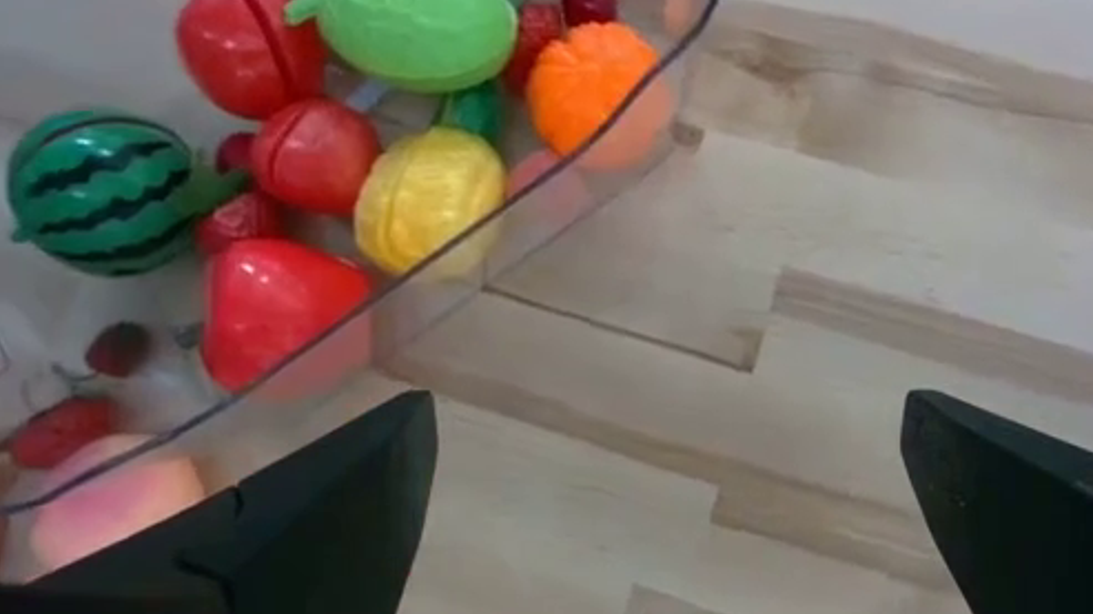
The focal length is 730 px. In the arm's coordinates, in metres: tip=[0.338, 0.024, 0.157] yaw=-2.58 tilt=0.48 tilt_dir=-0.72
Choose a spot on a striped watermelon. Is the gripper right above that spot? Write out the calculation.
Striped watermelon: at (98, 191)
Where the gripper would land: (718, 392)
Gap right in the picture ≈ -0.210 m
Gap up in the picture ≈ 0.070 m
Picture right, in the arm's axes = (cos(yaw), sin(yaw)) = (cos(-2.58), sin(-2.58)) = (-0.846, -0.533)
Picture up, in the arm's axes = (-sin(yaw), cos(yaw)) = (0.533, -0.846)
Move = gap right · picture right + gap up · picture up = -0.210 · (-0.846, -0.533) + 0.070 · (0.533, -0.846) = (0.215, 0.053) m
New position = tip + move = (0.338, 0.024) + (0.215, 0.053) = (0.553, 0.077) m
Distance to move = √(0.215² + 0.053²) = 0.221 m
Lined up (within 0.02 m)? 0.221 ≥ 0.02, so no
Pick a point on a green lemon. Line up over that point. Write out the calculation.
Green lemon: at (415, 14)
Where the gripper would land: (718, 392)
Gap right in the picture ≈ -0.096 m
Gap up in the picture ≈ 0.125 m
Picture right, in the arm's axes = (cos(yaw), sin(yaw)) = (cos(-2.58), sin(-2.58)) = (-0.846, -0.533)
Picture up, in the arm's axes = (-sin(yaw), cos(yaw)) = (0.533, -0.846)
Move = gap right · picture right + gap up · picture up = -0.096 · (-0.846, -0.533) + 0.125 · (0.533, -0.846) = (0.148, -0.055) m
New position = tip + move = (0.338, 0.024) + (0.148, -0.055) = (0.486, -0.031) m
Distance to move = √(0.148² + (-0.055)²) = 0.158 m
Lined up before moving (within 0.02 m)? 0.158 ≥ 0.02, so no
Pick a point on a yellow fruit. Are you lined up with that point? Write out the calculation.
Yellow fruit: at (431, 200)
Where the gripper would land: (718, 392)
Gap right in the picture ≈ -0.095 m
Gap up in the picture ≈ 0.065 m
Picture right, in the arm's axes = (cos(yaw), sin(yaw)) = (cos(-2.58), sin(-2.58)) = (-0.846, -0.533)
Picture up, in the arm's axes = (-sin(yaw), cos(yaw)) = (0.533, -0.846)
Move = gap right · picture right + gap up · picture up = -0.095 · (-0.846, -0.533) + 0.065 · (0.533, -0.846) = (0.115, -0.004) m
New position = tip + move = (0.338, 0.024) + (0.115, -0.004) = (0.453, 0.020) m
Distance to move = √(0.115² + (-0.004)²) = 0.115 m
Lined up (within 0.02 m)? 0.115 ≥ 0.02, so no
